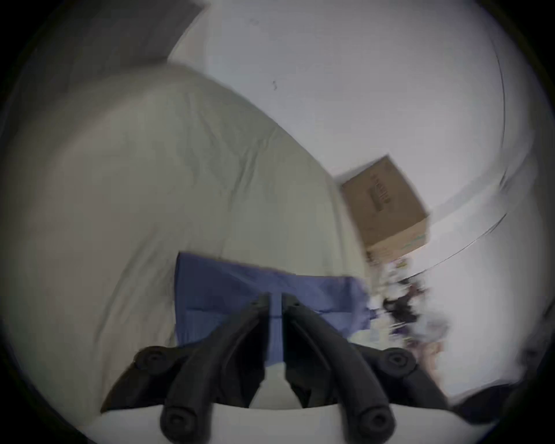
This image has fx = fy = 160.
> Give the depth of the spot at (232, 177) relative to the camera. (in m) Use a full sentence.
The spot at (232, 177) is at a depth of 0.333 m.
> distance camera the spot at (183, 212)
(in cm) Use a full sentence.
From the viewpoint of this photo, the spot at (183, 212) is 21.4 cm away.
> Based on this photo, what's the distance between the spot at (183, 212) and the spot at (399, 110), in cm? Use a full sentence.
distance from the spot at (183, 212) to the spot at (399, 110) is roughly 128.7 cm
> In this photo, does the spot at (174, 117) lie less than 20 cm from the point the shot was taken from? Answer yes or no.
no
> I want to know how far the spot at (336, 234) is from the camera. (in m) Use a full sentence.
In camera coordinates, the spot at (336, 234) has a depth of 0.718 m.
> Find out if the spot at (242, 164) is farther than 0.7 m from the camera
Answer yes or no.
no
